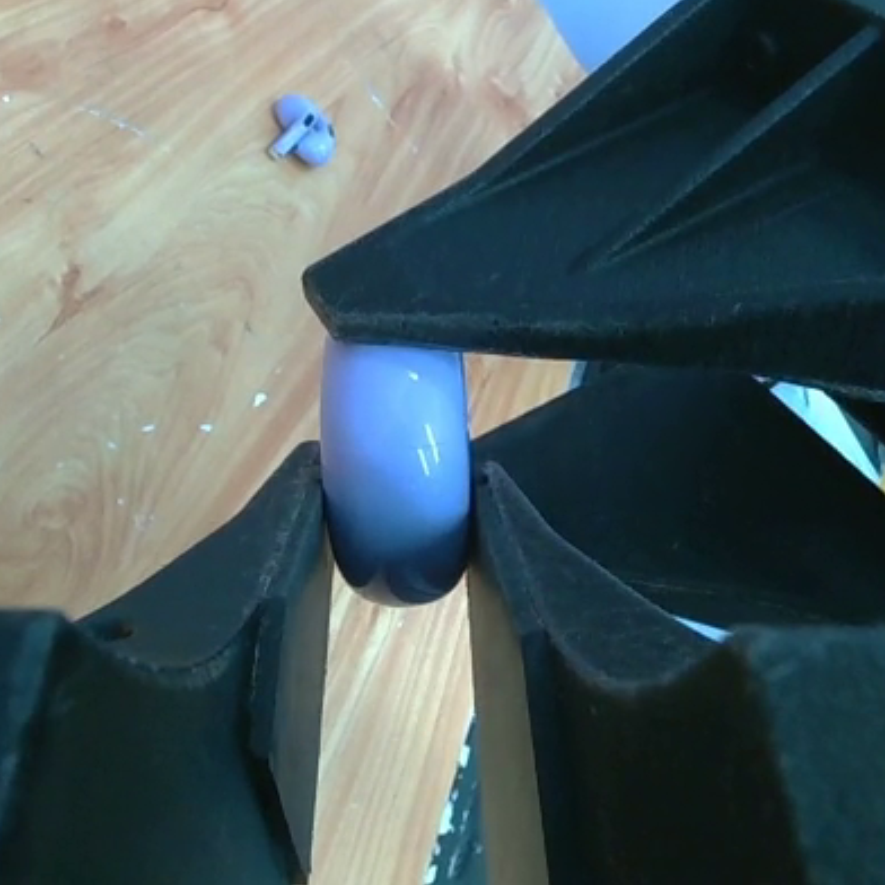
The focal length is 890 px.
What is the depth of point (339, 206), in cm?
37.0
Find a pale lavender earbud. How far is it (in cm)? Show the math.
Position in the image: (308, 136)
Opposite edges: (300, 160), (308, 99)
Size in pixels = √((308 - 300)² + (160 - 99)²) = 62 px
True size ≈ 2.5 cm
Depth = focal length · true size / size in pixels = 890 · 2.5 / 62 = 35.9 cm
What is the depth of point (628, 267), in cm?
10.8
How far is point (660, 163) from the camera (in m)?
0.120
